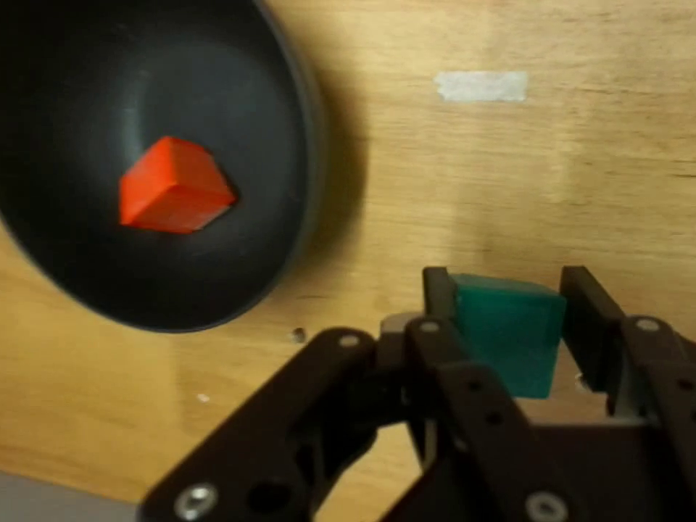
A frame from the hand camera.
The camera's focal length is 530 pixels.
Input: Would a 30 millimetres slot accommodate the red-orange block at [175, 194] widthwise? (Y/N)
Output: N
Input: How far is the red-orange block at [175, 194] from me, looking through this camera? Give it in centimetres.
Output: 24.9 centimetres
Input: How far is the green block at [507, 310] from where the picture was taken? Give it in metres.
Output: 0.155 metres
